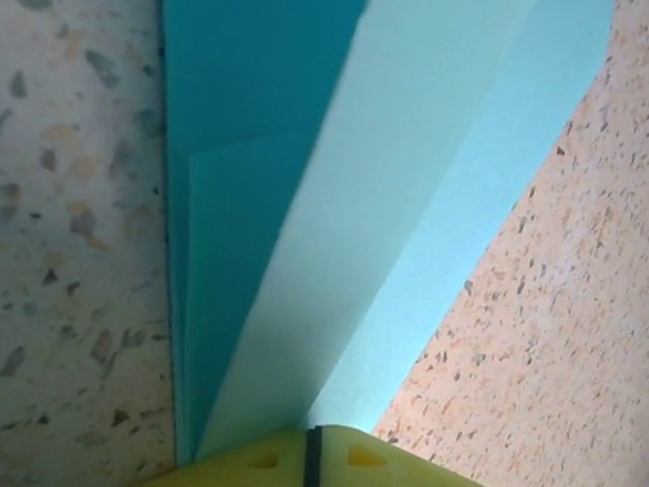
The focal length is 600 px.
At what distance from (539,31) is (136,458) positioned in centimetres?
9.4

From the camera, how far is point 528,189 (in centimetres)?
12.3

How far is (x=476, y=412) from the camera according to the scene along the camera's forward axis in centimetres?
13.9

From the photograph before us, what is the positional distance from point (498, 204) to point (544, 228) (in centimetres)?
2.5

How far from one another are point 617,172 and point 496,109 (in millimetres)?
71

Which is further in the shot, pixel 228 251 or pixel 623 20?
pixel 623 20

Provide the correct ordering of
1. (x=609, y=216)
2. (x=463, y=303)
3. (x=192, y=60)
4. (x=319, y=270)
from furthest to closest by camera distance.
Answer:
1. (x=609, y=216)
2. (x=463, y=303)
3. (x=319, y=270)
4. (x=192, y=60)

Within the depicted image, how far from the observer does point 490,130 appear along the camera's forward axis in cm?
10.3

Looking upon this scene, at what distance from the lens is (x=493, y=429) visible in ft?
0.490

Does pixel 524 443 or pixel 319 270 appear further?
pixel 524 443

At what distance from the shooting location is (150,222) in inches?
2.46

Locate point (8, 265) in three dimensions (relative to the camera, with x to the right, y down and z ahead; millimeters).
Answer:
(-29, 2, 53)

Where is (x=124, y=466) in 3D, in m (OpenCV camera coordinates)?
(-0.024, 0.027, 0.070)

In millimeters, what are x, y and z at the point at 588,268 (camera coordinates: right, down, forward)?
(71, 7, 162)

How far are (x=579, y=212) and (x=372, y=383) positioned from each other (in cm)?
7.5

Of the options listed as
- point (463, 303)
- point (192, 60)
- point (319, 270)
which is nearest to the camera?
point (192, 60)

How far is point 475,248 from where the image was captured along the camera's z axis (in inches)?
4.49

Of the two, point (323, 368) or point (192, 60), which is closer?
point (192, 60)

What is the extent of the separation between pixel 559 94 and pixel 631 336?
0.430ft

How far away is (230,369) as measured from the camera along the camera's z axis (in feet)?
0.243

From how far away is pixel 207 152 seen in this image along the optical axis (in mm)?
61

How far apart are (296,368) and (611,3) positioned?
10.0cm

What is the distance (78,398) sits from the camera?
0.063 meters
